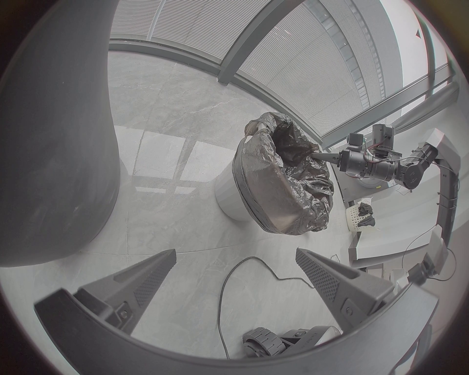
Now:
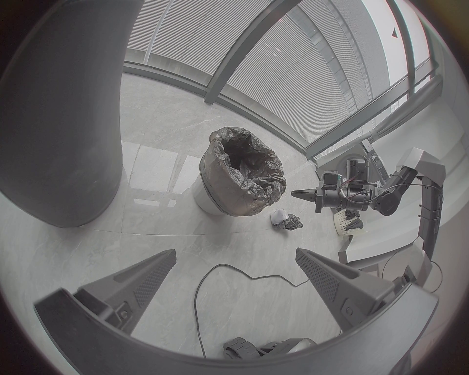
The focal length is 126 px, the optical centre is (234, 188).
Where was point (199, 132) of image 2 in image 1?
[215, 117]
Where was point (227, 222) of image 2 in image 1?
[253, 228]
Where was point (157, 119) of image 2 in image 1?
[164, 100]
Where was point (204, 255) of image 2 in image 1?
[229, 270]
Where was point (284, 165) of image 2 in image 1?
hidden
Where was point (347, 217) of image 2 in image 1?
[360, 214]
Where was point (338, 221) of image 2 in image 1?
[351, 216]
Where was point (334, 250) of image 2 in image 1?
[345, 246]
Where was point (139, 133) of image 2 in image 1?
[142, 119]
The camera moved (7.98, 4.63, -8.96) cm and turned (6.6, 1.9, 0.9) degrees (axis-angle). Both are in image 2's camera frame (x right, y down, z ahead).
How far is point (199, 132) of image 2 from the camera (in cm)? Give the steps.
In image 1: (215, 117)
Lens distortion: too large to triangulate
Depth by eye ~ 59.9 cm
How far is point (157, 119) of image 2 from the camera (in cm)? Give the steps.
In image 1: (164, 100)
Lens distortion: too large to triangulate
Depth by eye ~ 48.5 cm
